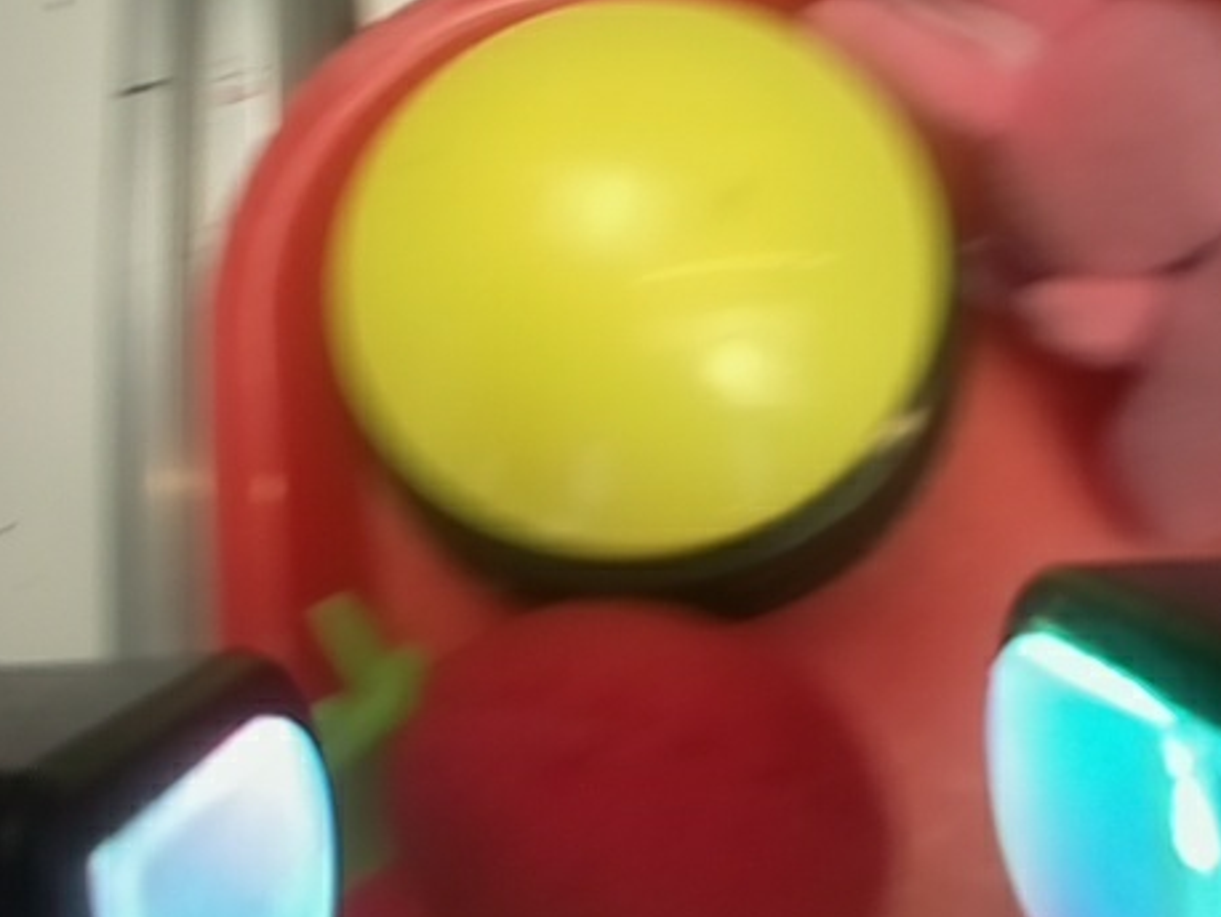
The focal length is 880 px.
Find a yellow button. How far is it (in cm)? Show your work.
Pixel: (638, 259)
Edges: (410, 483), (856, 74)
Span in pixels = sqrt((856 - 410)^2 + (483 - 74)^2) = 605 px
Real span: about 7.0 cm
Depth = focal length * real span / span in pixels = 880 * 7.0 / 605 = 10.2 cm
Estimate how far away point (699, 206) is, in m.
0.097
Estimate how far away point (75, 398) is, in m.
0.156
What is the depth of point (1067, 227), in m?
0.102
